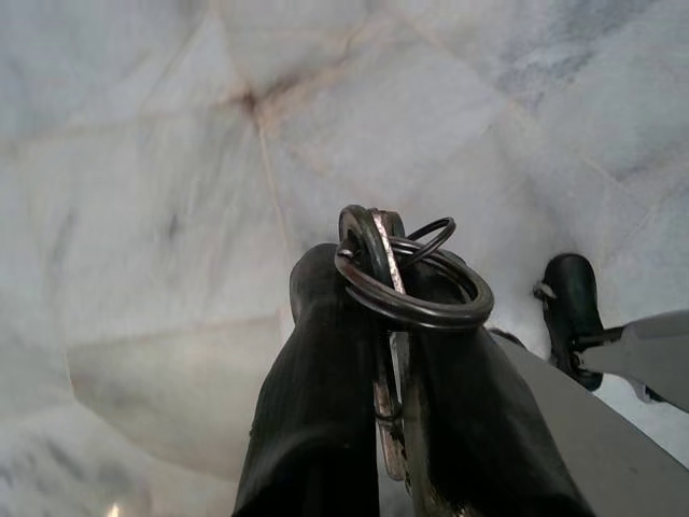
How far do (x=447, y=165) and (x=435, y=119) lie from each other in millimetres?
69

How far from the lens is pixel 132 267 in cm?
69.2

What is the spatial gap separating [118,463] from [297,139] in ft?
1.942

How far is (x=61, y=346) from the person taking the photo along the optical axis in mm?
709

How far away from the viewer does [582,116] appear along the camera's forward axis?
0.614 m

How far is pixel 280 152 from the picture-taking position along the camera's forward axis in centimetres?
65.1

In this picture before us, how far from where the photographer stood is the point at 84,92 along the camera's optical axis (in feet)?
2.194

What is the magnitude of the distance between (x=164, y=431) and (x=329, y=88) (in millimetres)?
591

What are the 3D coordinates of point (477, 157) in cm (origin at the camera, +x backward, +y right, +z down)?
(-63.0, 18.8, -14.0)

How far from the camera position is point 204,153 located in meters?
0.660

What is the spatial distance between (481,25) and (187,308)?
604 mm

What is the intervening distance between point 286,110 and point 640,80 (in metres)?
0.500

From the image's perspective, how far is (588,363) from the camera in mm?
552

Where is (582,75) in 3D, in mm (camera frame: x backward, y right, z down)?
(-610, 331, -251)

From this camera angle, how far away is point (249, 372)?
67.5 centimetres

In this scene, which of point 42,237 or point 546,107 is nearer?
point 546,107

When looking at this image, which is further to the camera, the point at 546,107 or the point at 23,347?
the point at 23,347

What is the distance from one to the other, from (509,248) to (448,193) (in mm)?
120

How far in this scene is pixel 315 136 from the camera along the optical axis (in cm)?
64.5

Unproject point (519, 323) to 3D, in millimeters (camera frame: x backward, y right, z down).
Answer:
(-642, 254, 101)
